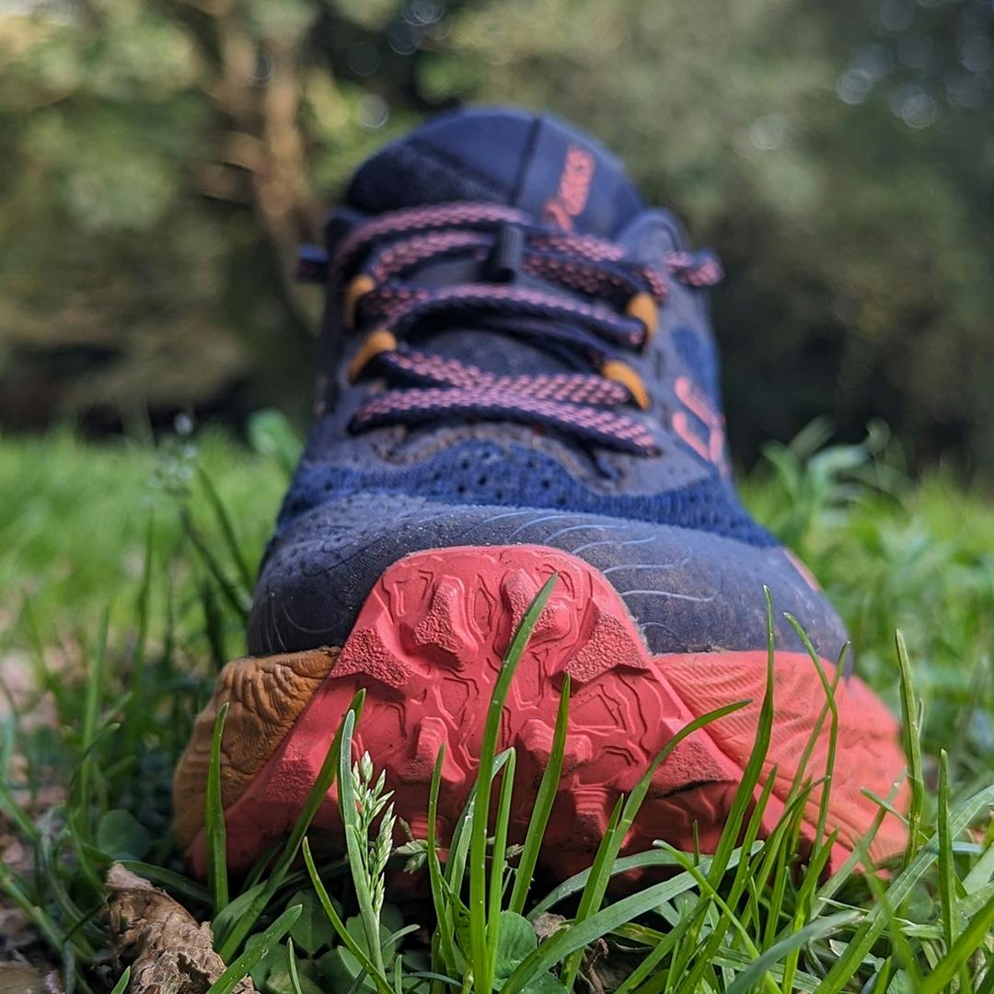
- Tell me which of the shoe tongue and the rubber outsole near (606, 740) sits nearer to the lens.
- The rubber outsole.
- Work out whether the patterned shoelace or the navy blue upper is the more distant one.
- The patterned shoelace.
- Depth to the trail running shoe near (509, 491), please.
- Roughly 295 mm.
